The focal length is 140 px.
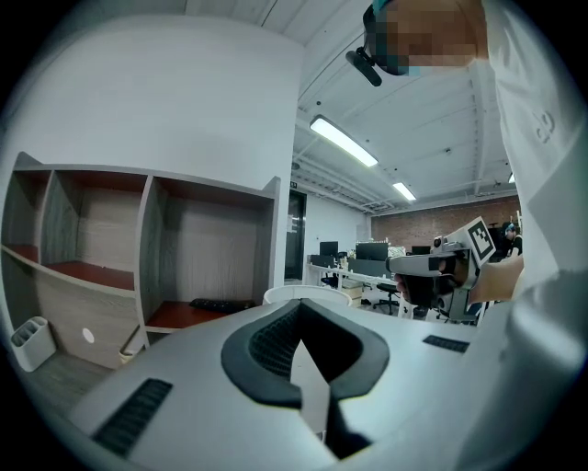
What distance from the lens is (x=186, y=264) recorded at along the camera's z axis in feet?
1.010

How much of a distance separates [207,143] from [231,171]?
12.5 cm

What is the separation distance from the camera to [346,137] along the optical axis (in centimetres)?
139.2

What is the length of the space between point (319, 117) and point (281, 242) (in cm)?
146.6

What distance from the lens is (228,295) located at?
358 millimetres

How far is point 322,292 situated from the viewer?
19.9cm

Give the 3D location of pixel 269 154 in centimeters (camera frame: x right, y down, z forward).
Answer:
(-9.2, -28.5, 44.7)

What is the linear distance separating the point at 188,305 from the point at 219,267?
132mm

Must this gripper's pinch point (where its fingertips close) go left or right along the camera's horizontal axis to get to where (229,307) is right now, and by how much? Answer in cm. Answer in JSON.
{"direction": "left", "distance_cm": 17.0}

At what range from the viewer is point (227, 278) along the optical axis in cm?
36.2

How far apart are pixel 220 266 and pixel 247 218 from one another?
16.0 cm

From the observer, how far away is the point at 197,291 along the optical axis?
1.041 ft

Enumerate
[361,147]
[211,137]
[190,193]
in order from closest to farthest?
[190,193] → [211,137] → [361,147]

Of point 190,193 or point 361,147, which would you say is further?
point 361,147

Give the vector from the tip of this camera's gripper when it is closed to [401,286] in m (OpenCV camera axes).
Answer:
(0.175, 0.036, 0.087)

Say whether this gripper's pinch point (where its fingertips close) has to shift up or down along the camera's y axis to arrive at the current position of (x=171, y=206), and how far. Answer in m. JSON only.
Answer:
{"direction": "up", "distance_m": 0.126}

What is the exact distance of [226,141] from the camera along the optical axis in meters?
0.369

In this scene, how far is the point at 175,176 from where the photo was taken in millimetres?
204

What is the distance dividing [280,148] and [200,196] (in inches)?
13.33

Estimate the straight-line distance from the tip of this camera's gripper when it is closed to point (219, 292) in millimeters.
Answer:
343

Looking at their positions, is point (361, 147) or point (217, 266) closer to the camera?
point (217, 266)

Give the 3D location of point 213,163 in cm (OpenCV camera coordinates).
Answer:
(-24.3, -21.2, 35.0)

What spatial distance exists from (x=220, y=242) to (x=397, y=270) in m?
0.409

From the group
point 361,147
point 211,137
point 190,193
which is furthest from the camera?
point 361,147

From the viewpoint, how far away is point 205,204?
0.340 metres

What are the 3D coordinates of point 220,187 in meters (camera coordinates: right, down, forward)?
(-0.153, -0.096, 0.253)
